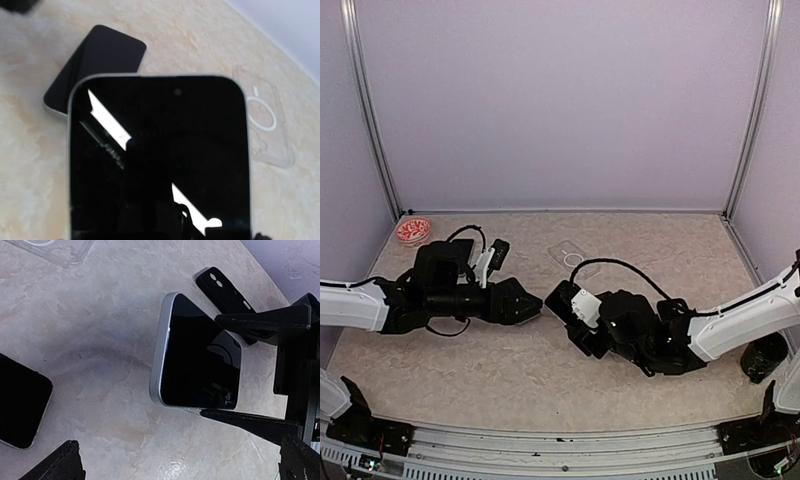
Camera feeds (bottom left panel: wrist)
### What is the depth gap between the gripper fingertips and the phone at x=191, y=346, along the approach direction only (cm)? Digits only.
7.8

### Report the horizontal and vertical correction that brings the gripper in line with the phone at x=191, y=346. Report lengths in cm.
0.8 right; 0.8 up

